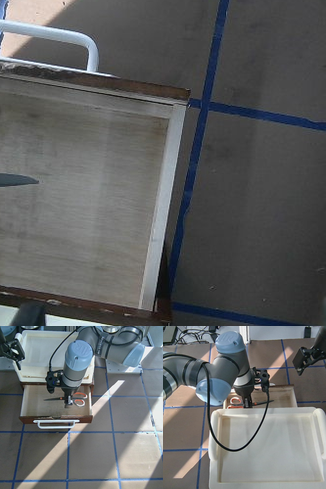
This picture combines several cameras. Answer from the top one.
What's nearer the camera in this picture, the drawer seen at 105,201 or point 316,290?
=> The drawer seen at 105,201 is the nearer one.
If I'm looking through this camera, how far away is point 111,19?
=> Roughly 49.1 centimetres from the viewpoint.
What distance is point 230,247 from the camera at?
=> It's about 52.7 centimetres away.
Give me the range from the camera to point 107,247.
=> The camera is 39.9 centimetres from point 107,247.
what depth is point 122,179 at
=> Approximately 39.6 centimetres.
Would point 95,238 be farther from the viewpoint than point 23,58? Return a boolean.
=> false
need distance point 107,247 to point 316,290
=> Around 27.2 centimetres.
